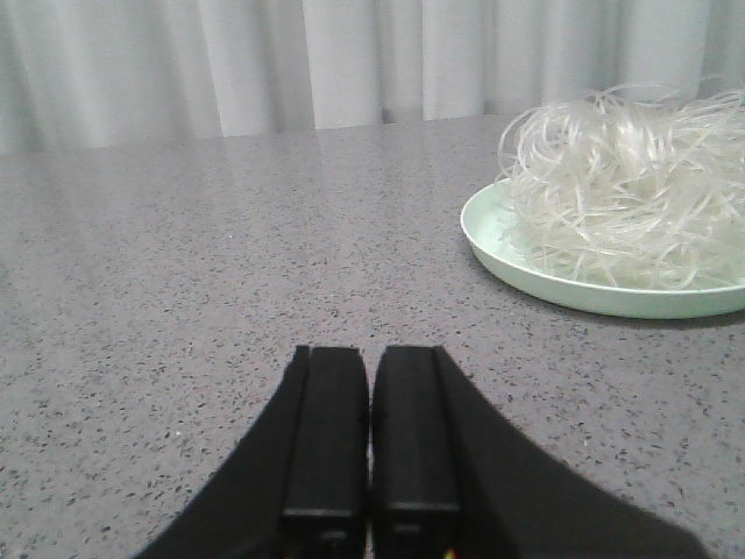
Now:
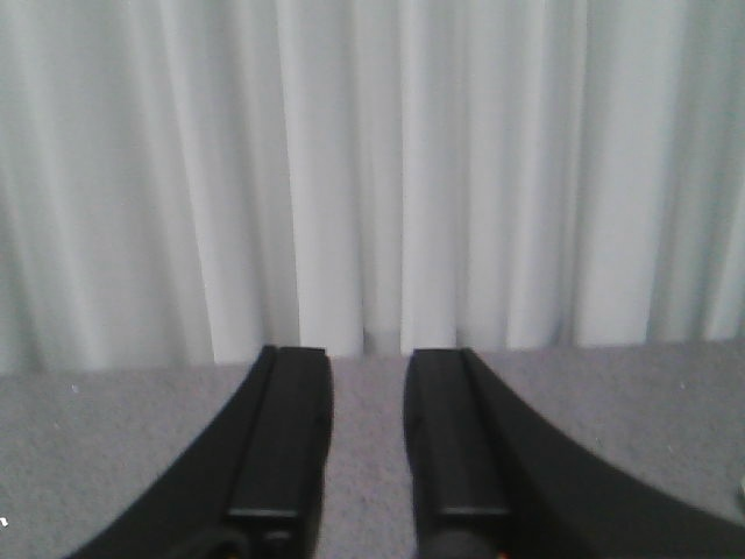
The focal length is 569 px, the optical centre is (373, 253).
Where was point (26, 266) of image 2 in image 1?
[18, 23]
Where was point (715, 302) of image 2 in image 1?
out of view
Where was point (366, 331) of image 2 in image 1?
[384, 108]
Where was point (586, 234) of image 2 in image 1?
out of view
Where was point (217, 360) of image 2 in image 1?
[224, 133]
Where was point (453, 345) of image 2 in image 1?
[480, 116]
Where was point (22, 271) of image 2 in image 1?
[15, 31]
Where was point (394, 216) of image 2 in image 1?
out of view
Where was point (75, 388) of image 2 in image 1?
[74, 154]
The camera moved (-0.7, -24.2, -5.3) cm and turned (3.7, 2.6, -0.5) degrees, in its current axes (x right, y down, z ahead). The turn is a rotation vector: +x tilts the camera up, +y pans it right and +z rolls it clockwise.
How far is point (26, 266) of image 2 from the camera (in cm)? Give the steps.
Same point in image 1: (18, 23)
Lens distortion: small
Corrected for the turn = (18, 23) rotated by (-3.7, -2.6, 0.5) degrees = (-8, 55)
Shift in y = 55 − 266 = -211 px
Pixels from centre = 55 − 253 = -198 px
Depth = (focal length × move down − pixels from centre × move ahead) ÷ shift = (569 × (-24.2) − (-198) × (-5.3)) ÷ (-211) = (-13769.8 − 1049.4) ÷ (-211) = -14819.2 ÷ (-211) = 70.2 cm
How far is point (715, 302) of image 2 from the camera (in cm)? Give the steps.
Same point in image 1: out of view, so can't triangulate
Depth by eye ≈ 73.7 cm
